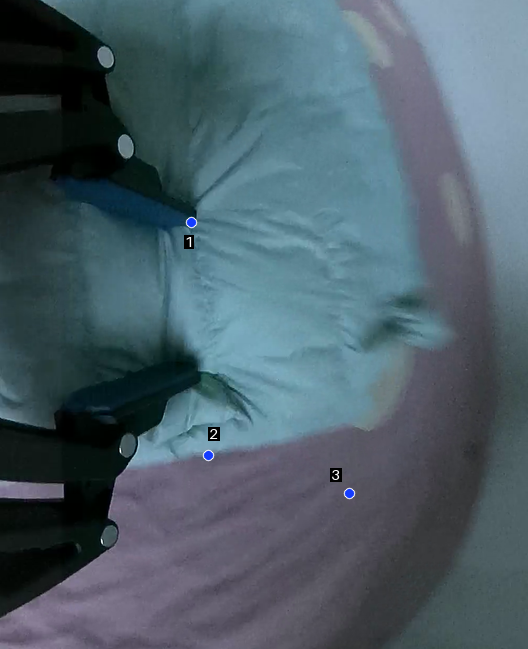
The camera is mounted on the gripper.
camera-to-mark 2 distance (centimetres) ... 14.4
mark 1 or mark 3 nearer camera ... mark 1
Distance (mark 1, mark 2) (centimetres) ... 10.4
